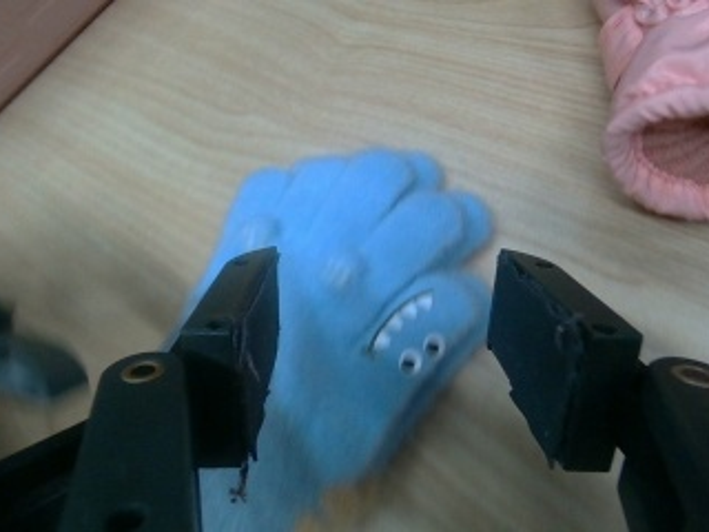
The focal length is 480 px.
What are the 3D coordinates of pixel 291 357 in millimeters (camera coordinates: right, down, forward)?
(-18, 26, 134)

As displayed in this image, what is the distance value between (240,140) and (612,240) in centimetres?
14.0

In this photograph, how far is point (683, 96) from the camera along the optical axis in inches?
4.27

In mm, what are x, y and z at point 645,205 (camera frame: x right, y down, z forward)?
(78, -16, 130)

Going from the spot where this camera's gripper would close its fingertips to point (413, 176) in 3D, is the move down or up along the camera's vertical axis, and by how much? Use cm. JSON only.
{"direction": "up", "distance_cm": 3.6}

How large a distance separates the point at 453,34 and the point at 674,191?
10.7 centimetres

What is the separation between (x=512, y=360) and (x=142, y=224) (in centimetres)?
15.5

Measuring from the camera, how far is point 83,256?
0.190 metres

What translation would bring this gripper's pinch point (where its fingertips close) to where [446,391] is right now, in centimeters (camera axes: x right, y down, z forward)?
(2.0, 2.8, 2.1)

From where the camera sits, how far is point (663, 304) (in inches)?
5.09

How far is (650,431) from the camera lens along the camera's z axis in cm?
6.4

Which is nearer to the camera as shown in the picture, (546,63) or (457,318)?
(457,318)

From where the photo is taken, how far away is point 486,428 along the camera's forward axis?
0.127m

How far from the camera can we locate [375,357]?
5.18 inches

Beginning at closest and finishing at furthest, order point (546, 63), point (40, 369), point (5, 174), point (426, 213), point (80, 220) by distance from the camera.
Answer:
point (40, 369) → point (426, 213) → point (546, 63) → point (80, 220) → point (5, 174)

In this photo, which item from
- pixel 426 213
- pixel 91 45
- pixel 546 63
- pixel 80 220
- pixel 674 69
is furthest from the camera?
pixel 91 45

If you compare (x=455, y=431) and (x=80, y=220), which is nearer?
(x=455, y=431)

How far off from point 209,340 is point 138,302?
124 mm

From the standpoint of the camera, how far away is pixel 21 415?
165 mm

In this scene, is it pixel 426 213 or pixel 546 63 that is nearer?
pixel 426 213

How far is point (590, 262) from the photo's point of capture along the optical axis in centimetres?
13.9

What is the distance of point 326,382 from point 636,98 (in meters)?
0.103

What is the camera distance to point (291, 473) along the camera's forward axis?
0.122 m

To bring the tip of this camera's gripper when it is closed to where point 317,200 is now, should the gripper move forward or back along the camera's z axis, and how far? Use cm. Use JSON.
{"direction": "forward", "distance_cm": 4.7}

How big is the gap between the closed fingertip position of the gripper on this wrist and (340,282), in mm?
32

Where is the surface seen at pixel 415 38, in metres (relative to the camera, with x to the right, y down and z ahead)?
(0.025, -0.092, 0.196)

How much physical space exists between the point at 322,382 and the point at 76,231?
5.33 inches
